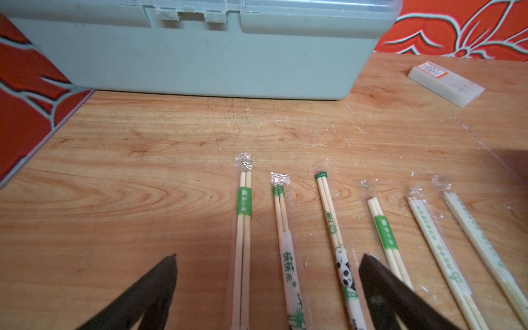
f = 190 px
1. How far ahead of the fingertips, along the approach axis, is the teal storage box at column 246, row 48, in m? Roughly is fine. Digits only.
0.18
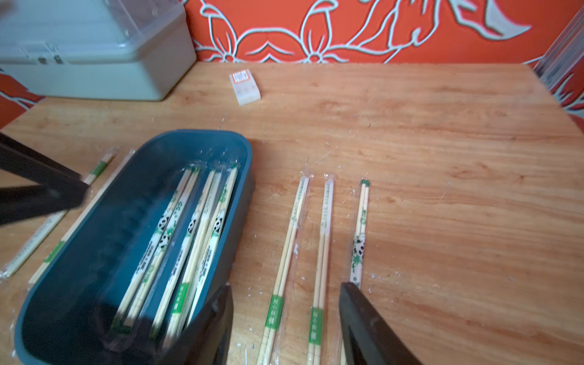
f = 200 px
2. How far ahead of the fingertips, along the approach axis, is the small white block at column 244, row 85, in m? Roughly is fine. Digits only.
0.42
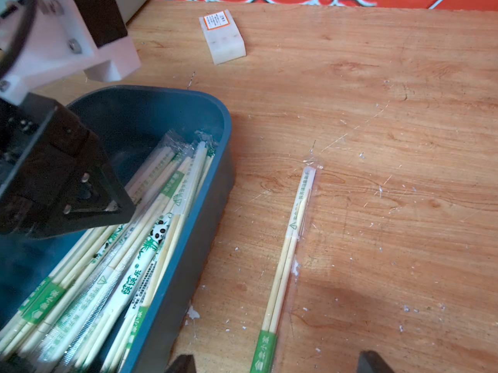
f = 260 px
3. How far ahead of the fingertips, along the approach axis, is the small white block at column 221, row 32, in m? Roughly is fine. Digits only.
0.38
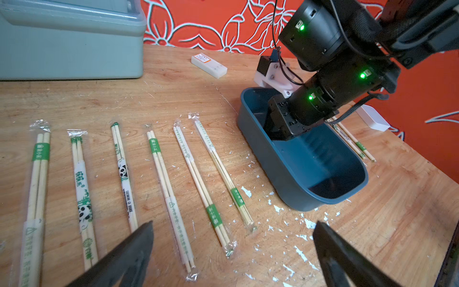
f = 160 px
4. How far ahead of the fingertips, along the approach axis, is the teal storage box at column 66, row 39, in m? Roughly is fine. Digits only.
0.22
